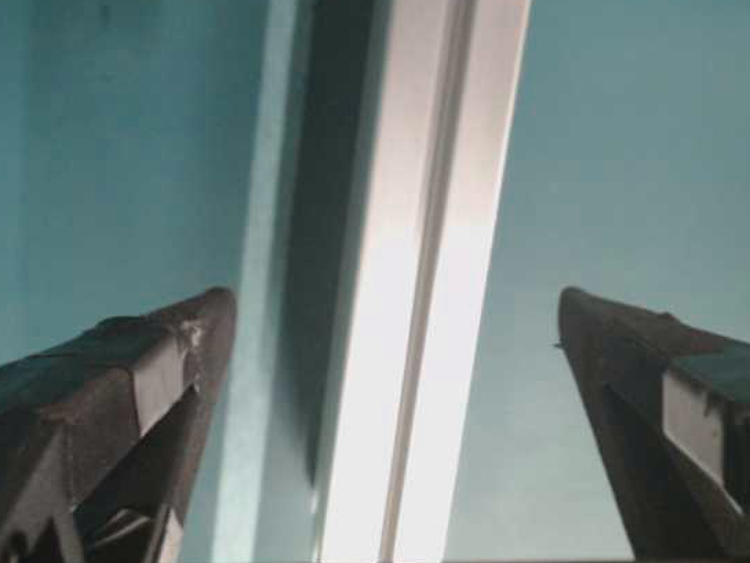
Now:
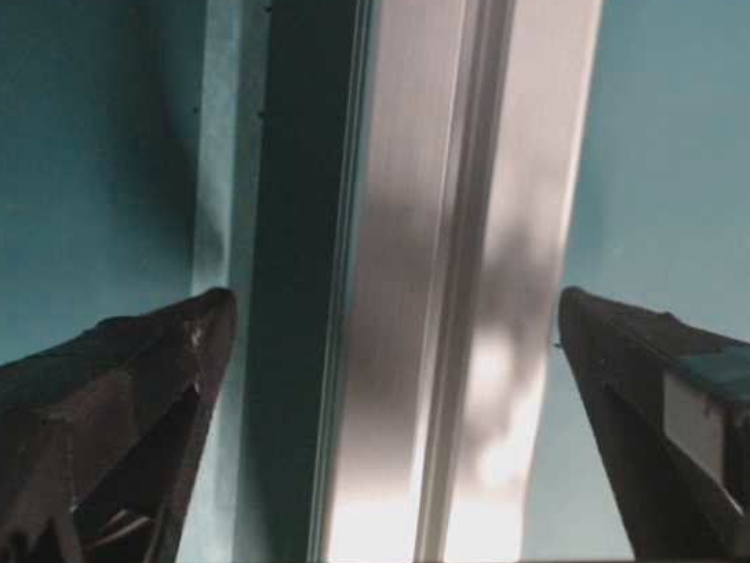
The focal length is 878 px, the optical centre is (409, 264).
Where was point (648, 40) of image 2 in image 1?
[578, 36]
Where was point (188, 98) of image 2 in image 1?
[252, 66]
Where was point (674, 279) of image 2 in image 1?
[596, 210]
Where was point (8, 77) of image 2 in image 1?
[128, 47]
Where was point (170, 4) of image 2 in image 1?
[243, 0]
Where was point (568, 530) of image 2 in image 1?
[516, 397]
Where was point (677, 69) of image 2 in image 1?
[599, 57]
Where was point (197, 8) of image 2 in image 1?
[262, 3]
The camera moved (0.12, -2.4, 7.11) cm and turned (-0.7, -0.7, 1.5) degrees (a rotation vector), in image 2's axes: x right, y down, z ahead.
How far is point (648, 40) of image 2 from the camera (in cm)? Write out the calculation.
Same point in image 1: (578, 36)
Lens distortion: small
Corrected for the turn = (578, 36) rotated by (0.7, 0.7, -1.5) degrees = (584, 19)
Shift in x = 584 - 648 = -64 px
Pixels from centre = 584 - 409 = 175 px
Depth = (focal length * move right - pixels from centre * move ahead) / shift = (878 * 0.12 - 175 * 7.11) / (-64) = (105.36 - 1244.25) / (-64) = -1138.89 / (-64) = 17.8 cm
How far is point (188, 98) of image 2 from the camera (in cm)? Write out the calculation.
Same point in image 1: (252, 66)
Lens distortion: small
Corrected for the turn = (252, 66) rotated by (0.7, 0.7, -1.5) degrees = (257, 59)
Shift in x = 257 - 188 = 69 px
Pixels from centre = 257 - 409 = -152 px
Depth = (focal length * move right - pixels from centre * move ahead) / shift = (878 * 0.12 - (-152) * 7.11) / 69 = (105.36 - (-1080.72)) / 69 = 1186.08 / 69 = 17.2 cm
